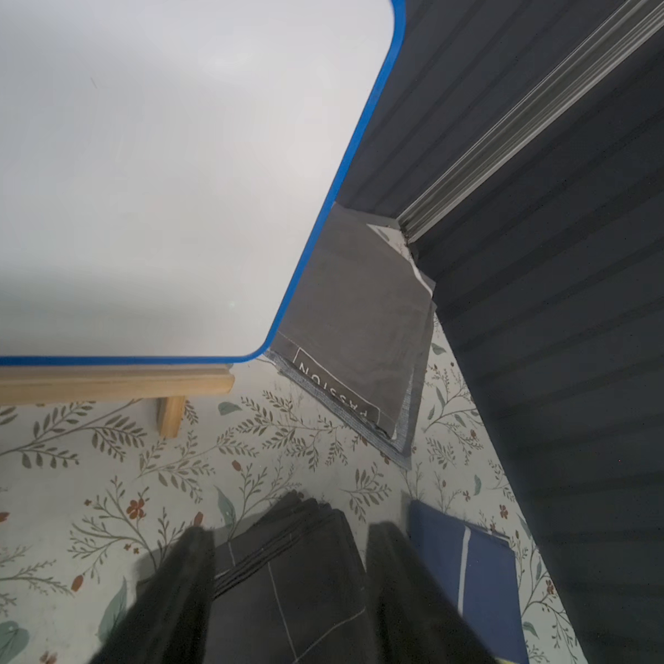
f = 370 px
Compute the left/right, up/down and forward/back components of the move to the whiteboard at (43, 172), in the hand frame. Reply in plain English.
Travel 0.097 m left, 0.074 m up and 0.098 m forward.

